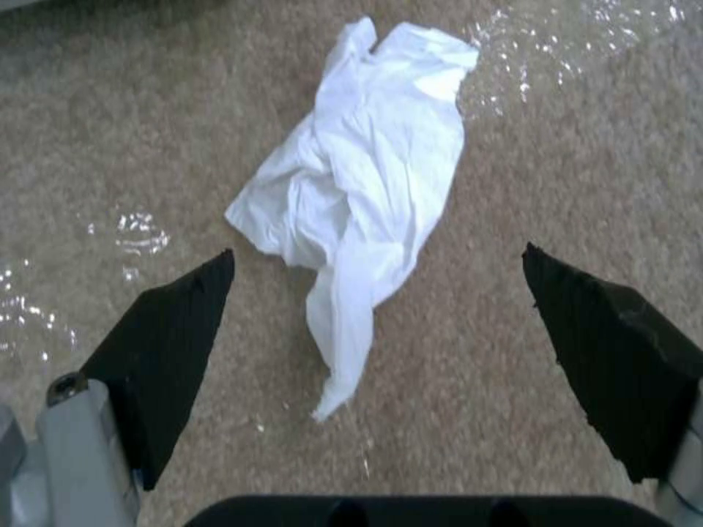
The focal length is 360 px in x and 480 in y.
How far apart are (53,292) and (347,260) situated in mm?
130

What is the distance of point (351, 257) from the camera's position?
0.466 feet

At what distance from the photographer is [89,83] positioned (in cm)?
17.2

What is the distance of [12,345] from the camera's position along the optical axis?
0.148 metres

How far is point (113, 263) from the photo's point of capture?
15.8 cm

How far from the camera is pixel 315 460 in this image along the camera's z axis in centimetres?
14.9

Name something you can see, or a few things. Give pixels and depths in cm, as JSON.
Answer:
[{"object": "carpet", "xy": [549, 162], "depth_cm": 17.2}, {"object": "crumpled tissue", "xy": [359, 197], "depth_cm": 14.9}]

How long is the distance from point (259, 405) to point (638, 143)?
0.654 feet

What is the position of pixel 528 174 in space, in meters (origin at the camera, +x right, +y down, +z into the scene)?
(0.084, -0.032, 0.171)

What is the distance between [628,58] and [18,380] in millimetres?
297

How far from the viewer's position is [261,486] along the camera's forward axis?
0.147m

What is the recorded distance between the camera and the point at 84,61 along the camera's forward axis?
0.174 metres

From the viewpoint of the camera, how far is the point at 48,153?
164 mm

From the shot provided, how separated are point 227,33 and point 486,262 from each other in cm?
15.3

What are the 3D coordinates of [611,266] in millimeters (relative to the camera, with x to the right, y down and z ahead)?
(119, 1, 163)
